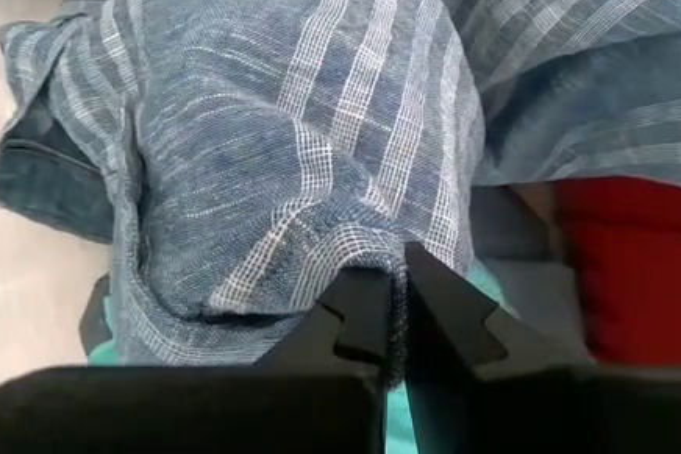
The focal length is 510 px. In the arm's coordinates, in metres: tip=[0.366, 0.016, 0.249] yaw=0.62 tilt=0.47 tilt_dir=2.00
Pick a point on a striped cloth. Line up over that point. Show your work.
Striped cloth: at (369, 261)
Going straight down, the gripper lands at: (321, 240)
Error right in the image ≈ -0.007 m (as if seen from straight overhead; perspective puts the point's pixel right of the landing spot)
Error up in the image ≈ 0.002 m
Image right, in the arm's axes = (cos(yaw), sin(yaw)) = (cos(0.62), sin(0.62)) = (0.814, 0.581)
Image up, in the arm's axes = (-sin(yaw), cos(yaw)) = (-0.581, 0.814)
Move = error right × image right + error up × image up = -0.007 × (0.814, 0.581) + 0.002 × (-0.581, 0.814) = (-0.007, -0.002) m
Goal = tip + move = (0.366, 0.016) + (-0.007, -0.002) = (0.359, 0.014) m
Length of the move = √((-0.007)² + (-0.002)²) = 0.007 m
Lined up before moving (within 0.02 m)? 0.007 < 0.02, so yes
